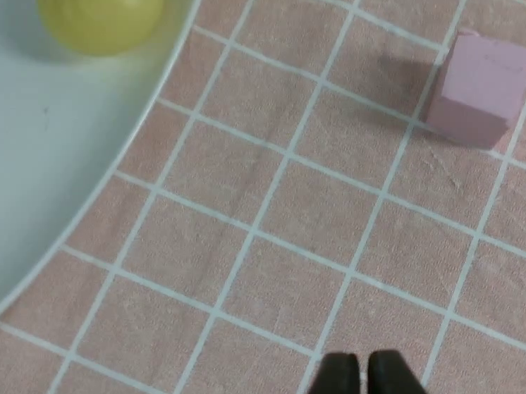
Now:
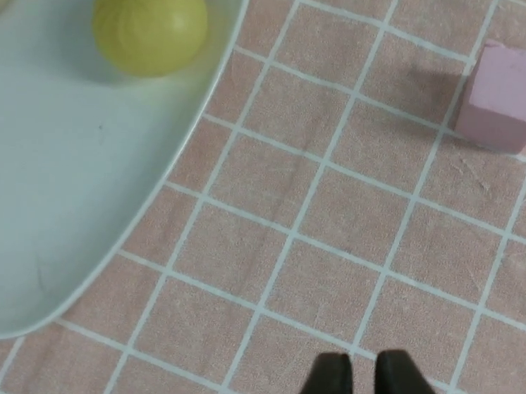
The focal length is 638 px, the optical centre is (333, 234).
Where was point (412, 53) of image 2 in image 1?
[382, 39]
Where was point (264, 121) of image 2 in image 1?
[223, 108]
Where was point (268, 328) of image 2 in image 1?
[224, 333]
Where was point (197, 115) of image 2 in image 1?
[150, 99]
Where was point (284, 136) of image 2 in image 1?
[244, 125]
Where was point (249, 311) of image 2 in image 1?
[205, 314]
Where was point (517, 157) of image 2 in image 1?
[490, 153]
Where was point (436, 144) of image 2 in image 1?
[406, 137]
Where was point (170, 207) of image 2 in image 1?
[120, 199]
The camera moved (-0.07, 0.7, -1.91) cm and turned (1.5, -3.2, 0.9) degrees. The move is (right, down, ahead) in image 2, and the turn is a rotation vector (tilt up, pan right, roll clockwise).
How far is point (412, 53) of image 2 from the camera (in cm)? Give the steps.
In image 1: (382, 39)
Lens distortion: small
Without the rotation = (382, 39) rotated by (-1.5, 3.2, -0.9) degrees = (415, 55)
Disparity in x = 415 - 412 = 3 px, too small to triangulate
Estimated depth ~ 33.4 cm
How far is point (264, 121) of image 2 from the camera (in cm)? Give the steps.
In image 1: (223, 108)
Lens distortion: small
Without the rotation = (223, 108) rotated by (-1.5, 3.2, -0.9) degrees = (258, 128)
Disparity in y = 128 - 121 = 7 px, too small to triangulate
Estimated depth ~ 32.5 cm
